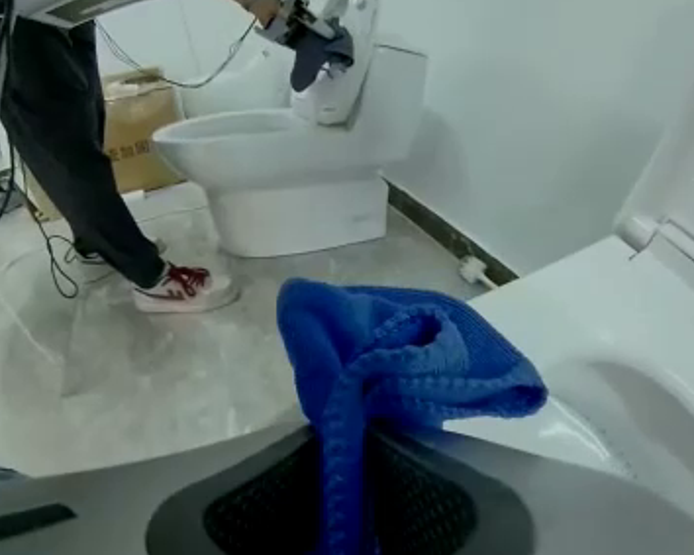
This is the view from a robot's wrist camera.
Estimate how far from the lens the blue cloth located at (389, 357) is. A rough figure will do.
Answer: 10 centimetres.
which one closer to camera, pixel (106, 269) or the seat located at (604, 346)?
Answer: The seat located at (604, 346).
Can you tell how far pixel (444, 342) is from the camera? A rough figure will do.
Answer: 11 centimetres.
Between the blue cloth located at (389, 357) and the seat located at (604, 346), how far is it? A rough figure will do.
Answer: 20 centimetres.
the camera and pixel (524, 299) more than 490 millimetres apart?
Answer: Nope.
